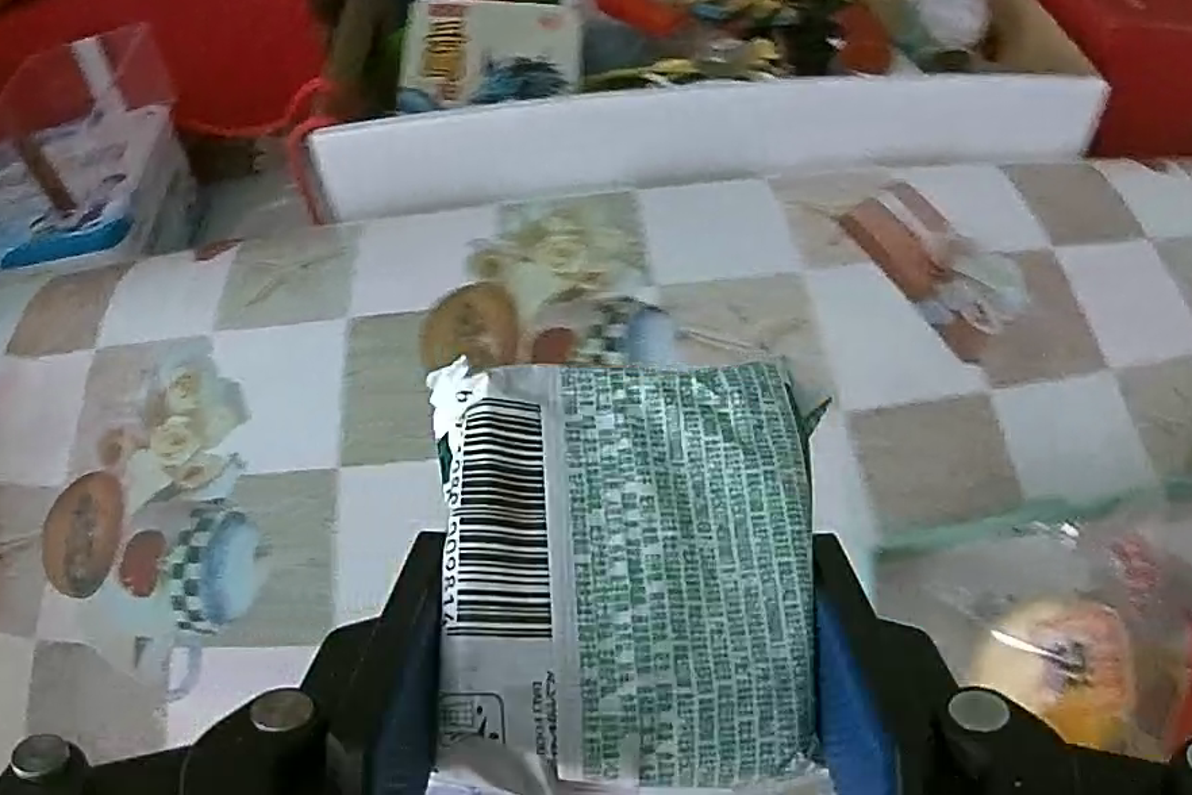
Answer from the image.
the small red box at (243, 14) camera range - 16.3in.
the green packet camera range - 4.1in.
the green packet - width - 1.9in.
